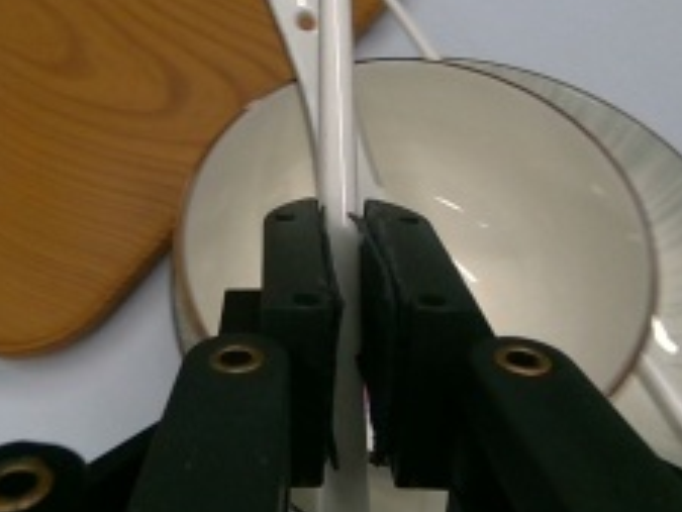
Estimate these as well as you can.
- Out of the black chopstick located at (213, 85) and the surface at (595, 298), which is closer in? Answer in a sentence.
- I can't see the black chopstick here.
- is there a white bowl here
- Yes.
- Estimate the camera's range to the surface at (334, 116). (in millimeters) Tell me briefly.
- Approximately 125 millimeters.
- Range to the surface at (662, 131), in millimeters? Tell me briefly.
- Roughly 282 millimeters from the viewpoint.
